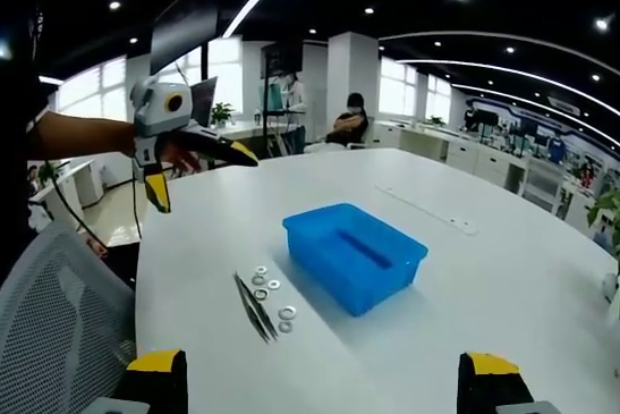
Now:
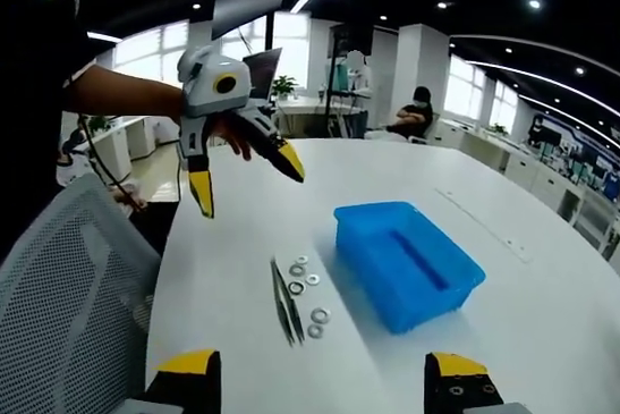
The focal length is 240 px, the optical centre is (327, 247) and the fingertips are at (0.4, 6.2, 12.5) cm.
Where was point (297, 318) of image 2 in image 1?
[266, 318]
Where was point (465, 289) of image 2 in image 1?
[410, 266]
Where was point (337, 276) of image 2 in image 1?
[295, 278]
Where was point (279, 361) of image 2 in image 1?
[257, 357]
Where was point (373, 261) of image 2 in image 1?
[325, 259]
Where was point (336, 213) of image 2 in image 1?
[284, 223]
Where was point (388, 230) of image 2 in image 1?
[335, 231]
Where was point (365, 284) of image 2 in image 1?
[322, 280]
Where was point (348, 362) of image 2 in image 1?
[319, 348]
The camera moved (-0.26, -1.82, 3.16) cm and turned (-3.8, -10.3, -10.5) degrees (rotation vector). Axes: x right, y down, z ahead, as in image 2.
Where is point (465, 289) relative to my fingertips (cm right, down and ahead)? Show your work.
Same point in image 1: (410, 266)
Lens distortion: too large to triangulate
Depth by eye ≈ 20.8 cm
Right of the camera ≈ 13.7 cm
Down from the camera ≈ 4.2 cm
Offset = (right, down, depth) - fingertips = (13.7, 4.2, 20.8) - (0.4, 6.2, 12.5) = (13.3, -2.0, 8.3) cm
Between the fingers? no
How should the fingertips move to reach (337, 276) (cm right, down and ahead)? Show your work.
Same point in image 1: (295, 278)
Lens distortion: small
Corrected for the turn = (295, 278) rotated by (3.8, 10.3, 10.5) degrees = (335, 259)
Shift in y = 259 - 276 = -17 px
Pixels from centre = 259 - 247 = 12 px
Depth = (focal length · move down - pixels from centre · move ahead) / shift = (240 · (-1.82) - 12 · 3.16) / (-17) = (-436.8 - 37.92) / (-17) = -474.72 / (-17) = 27.9 cm
Right of the camera = (x - centre x) · depth / focal length = (337 - 327) · 27.9 / 240 = 1.2 cm
Down from the camera = (y - centre y) · depth / focal length = (276 - 247) · 27.9 / 240 = 3.4 cm
Offset = (right, down, depth) - fingertips = (1.2, 3.4, 27.9) - (0.4, 6.2, 12.5) = (0.8, -2.8, 15.4) cm
Between the fingers? no
